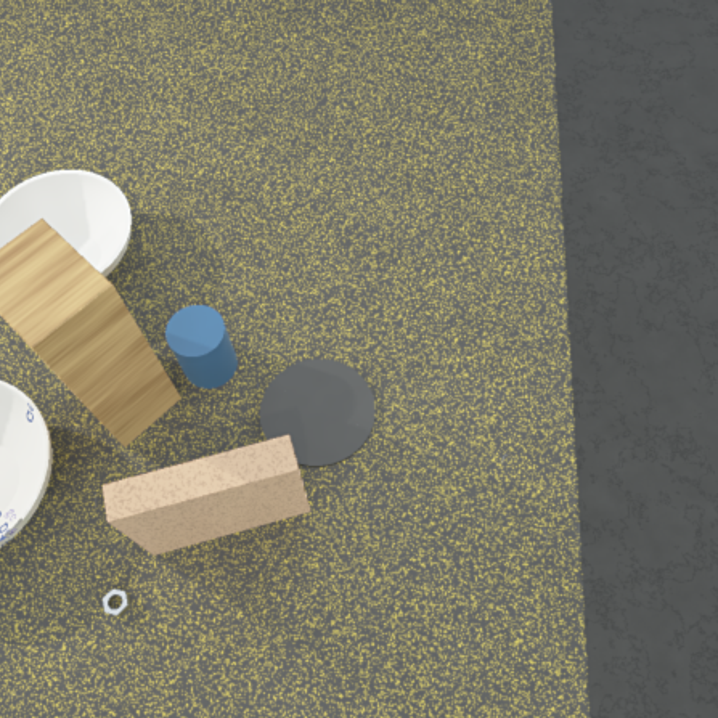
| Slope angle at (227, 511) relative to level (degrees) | 90 |
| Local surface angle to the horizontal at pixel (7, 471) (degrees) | 0 |
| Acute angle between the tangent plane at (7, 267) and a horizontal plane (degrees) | 0 |
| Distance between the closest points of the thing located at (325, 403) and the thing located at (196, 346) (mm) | 31 |
